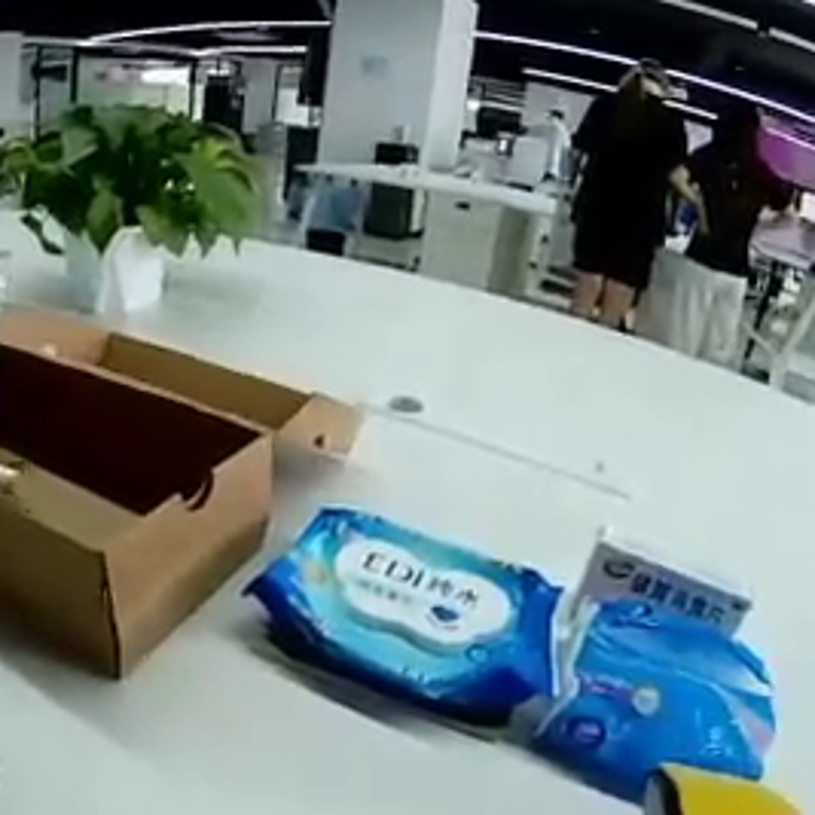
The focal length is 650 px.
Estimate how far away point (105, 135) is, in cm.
67.2
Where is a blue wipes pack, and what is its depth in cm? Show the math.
Location: (376, 602)
Endpoints: (269, 565), (551, 664)
Size in pixels = √((551 − 269)² + (664 − 565)²) = 299 px
True size ≈ 16.8 cm
Distance = focal length × true size / size in pixels = 650 × 16.8 / 299 = 36.5 cm
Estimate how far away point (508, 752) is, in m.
0.314
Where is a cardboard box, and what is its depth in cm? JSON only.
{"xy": [166, 520], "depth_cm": 32.6}
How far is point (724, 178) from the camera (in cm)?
216.1
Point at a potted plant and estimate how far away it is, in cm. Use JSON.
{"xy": [141, 184], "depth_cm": 74.5}
